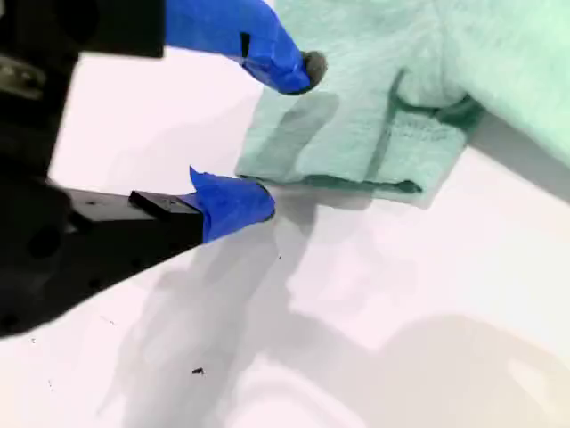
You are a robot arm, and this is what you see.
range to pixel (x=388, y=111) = 13cm
